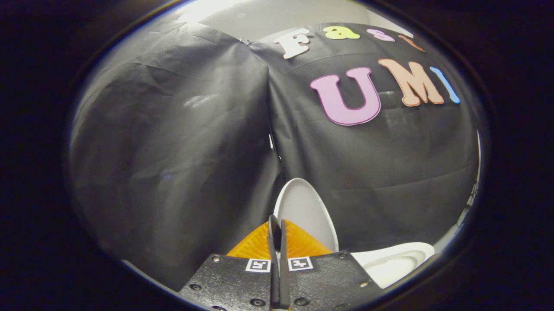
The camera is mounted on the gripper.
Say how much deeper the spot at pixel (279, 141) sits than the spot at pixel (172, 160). 372 mm.
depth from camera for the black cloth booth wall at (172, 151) 275 mm.
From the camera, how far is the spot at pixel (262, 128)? 580 mm.
